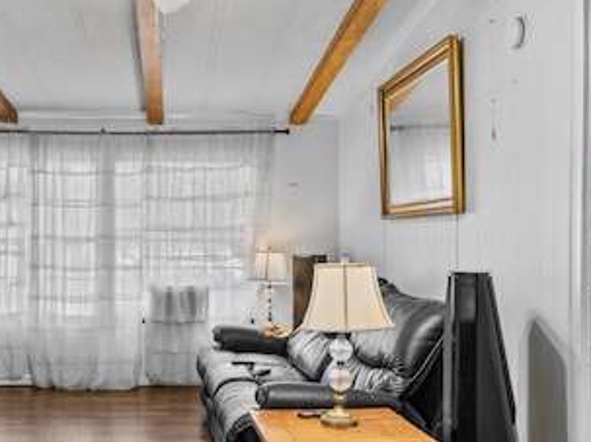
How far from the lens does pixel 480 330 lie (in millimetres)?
2870

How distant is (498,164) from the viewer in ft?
11.5

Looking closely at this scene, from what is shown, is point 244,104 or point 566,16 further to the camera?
point 244,104

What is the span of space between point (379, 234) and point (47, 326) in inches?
115

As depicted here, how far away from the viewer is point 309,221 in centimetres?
681

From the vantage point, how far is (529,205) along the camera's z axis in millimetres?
3184

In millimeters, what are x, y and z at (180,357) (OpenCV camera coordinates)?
(-1000, 1181, 6425)

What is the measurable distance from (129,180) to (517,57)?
3.93 metres

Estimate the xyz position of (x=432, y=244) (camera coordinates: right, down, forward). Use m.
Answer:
(0.75, 0.13, 4.41)

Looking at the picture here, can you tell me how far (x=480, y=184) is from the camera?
367cm

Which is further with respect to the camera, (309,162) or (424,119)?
(309,162)

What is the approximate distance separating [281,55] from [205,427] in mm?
2544

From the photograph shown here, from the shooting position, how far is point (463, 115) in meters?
3.85

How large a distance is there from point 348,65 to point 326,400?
289cm

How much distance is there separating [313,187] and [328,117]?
2.11 feet

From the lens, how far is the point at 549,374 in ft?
9.93

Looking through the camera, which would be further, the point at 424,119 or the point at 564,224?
the point at 424,119

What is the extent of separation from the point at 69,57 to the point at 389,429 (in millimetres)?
3381

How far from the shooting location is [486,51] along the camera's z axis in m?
3.60

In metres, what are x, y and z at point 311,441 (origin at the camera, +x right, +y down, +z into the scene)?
(0.05, 0.79, 2.74)

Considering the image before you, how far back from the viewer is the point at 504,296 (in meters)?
3.42

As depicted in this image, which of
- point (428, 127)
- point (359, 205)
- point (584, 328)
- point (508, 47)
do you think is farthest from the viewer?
point (359, 205)

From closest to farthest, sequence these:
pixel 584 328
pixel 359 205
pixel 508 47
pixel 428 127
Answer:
pixel 584 328
pixel 508 47
pixel 428 127
pixel 359 205
